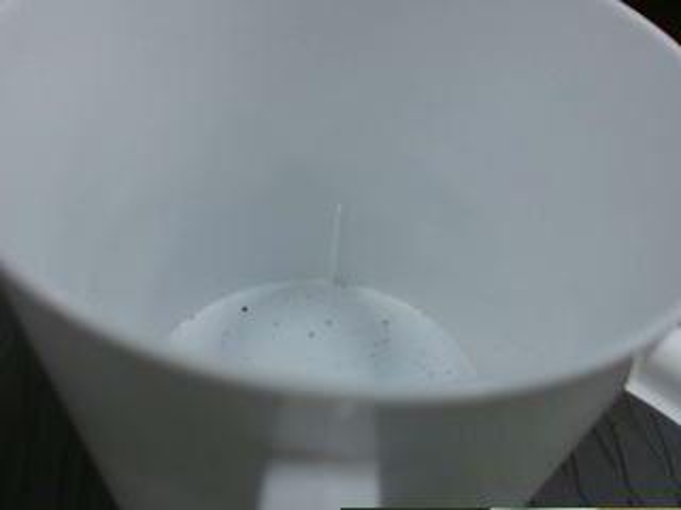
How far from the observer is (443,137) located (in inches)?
4.07

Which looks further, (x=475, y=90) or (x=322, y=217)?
(x=322, y=217)

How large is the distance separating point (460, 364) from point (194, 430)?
8.6cm

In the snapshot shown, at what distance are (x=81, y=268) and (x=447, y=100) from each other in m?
0.058

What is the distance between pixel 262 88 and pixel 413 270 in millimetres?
46

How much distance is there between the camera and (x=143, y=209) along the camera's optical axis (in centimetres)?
10.0

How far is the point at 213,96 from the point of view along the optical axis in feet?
0.319

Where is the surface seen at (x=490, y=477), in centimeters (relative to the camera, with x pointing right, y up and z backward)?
(1.1, -1.8, -5.2)

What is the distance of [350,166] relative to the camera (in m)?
0.114

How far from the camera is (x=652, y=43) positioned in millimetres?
73

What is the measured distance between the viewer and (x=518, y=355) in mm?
107

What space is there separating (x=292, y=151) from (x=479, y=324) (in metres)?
0.045

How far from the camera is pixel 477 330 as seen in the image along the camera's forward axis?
4.65 inches

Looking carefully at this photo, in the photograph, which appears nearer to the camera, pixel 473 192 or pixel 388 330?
pixel 473 192

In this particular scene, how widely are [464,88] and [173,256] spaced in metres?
0.055

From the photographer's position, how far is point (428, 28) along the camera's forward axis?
0.093 metres

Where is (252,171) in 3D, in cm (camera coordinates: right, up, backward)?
(-1.7, 1.4, -11.1)

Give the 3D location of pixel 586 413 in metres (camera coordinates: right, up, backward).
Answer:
(0.019, -0.013, -0.052)

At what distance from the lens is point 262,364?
0.121 meters

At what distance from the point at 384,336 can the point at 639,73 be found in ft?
0.227

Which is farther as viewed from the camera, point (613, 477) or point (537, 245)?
point (613, 477)
